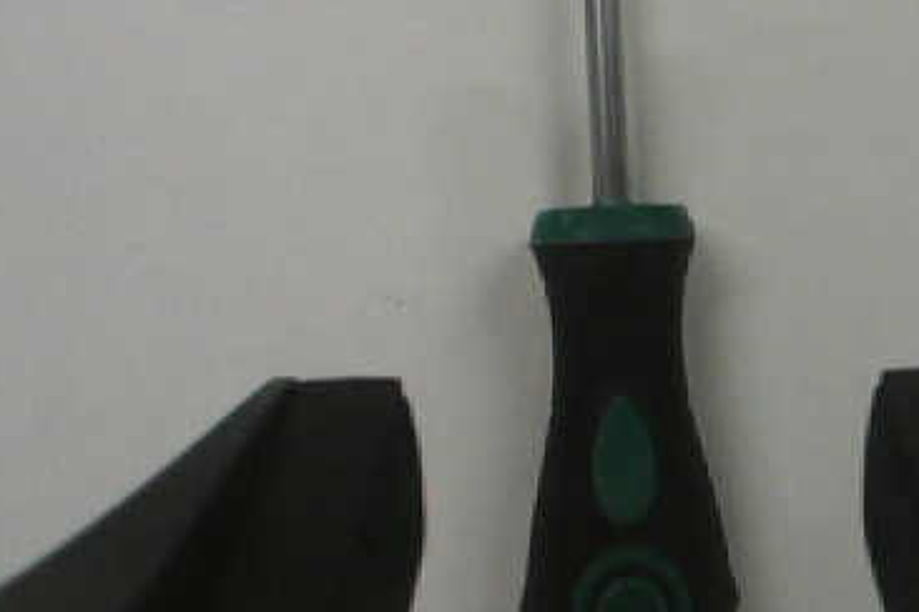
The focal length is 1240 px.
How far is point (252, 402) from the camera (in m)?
0.10
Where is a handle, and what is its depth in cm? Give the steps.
Pixel: (631, 585)
Opposite edges: (535, 504), (713, 500)
Size in the image = sqrt((713 - 535)**2 + (504 - 500)**2) = 178 px
True size ~ 2.6 cm
Depth = focal length * true size / size in the image = 1240 * 2.6 / 178 = 18.1 cm
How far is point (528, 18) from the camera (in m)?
0.21
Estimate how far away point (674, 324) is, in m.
0.18
